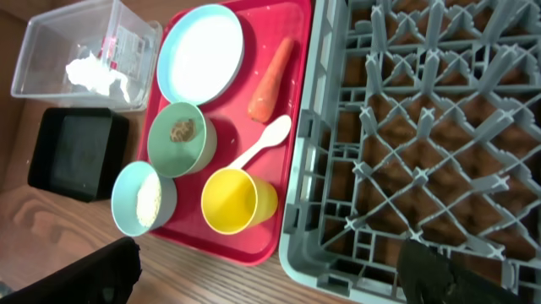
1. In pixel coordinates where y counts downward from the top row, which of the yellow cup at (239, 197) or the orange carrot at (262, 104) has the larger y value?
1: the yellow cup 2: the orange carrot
1
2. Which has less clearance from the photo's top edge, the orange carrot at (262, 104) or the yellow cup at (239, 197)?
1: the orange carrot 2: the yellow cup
1
